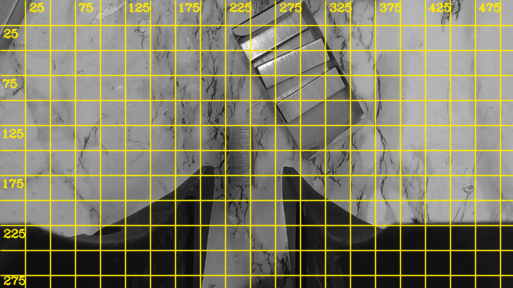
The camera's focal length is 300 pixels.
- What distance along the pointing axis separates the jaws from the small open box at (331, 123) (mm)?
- about 29 mm
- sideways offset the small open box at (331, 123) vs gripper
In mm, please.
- 45 mm right
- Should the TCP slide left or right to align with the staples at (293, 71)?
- right
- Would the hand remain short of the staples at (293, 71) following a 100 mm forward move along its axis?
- no
